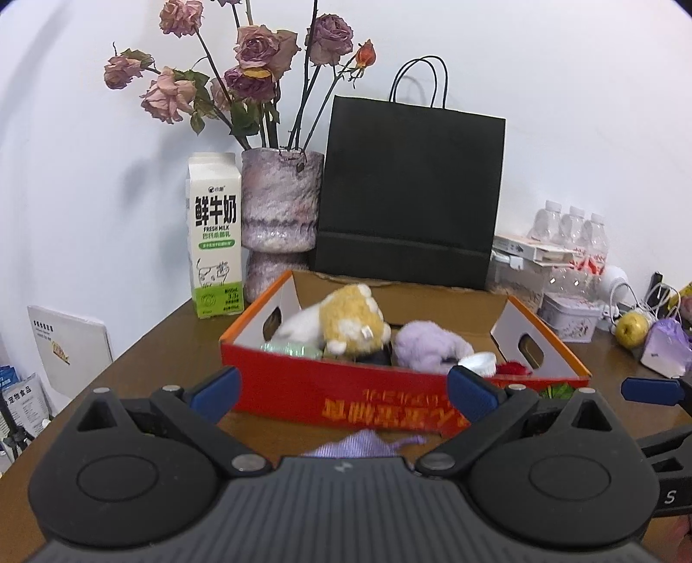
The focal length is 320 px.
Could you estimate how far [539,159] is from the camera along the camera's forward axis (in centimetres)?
49.0

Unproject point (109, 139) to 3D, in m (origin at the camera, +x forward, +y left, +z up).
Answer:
(0.517, 0.522, 0.334)

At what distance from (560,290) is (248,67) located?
2.023ft

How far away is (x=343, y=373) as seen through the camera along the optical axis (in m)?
0.236

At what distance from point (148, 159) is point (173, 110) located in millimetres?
312

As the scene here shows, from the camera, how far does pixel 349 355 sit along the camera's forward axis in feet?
0.906

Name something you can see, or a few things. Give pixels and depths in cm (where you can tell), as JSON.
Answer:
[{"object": "yellow-green apple", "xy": [632, 329]}, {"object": "brown table", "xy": [143, 373], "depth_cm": 29.5}, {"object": "red cardboard box", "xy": [346, 396], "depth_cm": 24.3}, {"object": "milk carton", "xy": [215, 236], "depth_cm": 41.1}, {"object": "white round lid", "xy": [478, 363], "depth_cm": 29.4}, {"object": "black paper bag", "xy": [411, 199], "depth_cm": 43.1}]

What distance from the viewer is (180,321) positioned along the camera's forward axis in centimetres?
42.0

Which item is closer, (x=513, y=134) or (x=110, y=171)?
(x=513, y=134)

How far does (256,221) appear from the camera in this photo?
434mm

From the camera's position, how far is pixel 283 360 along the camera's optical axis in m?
0.237

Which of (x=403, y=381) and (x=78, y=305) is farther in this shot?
(x=78, y=305)

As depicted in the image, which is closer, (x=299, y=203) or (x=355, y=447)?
(x=355, y=447)

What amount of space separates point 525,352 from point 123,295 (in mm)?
797

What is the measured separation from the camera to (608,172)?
1.562 ft

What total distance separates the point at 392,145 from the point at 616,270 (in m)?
0.530

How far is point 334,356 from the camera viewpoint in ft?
0.902

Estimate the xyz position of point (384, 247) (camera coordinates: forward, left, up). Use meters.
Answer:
(0.451, -0.056, 0.060)
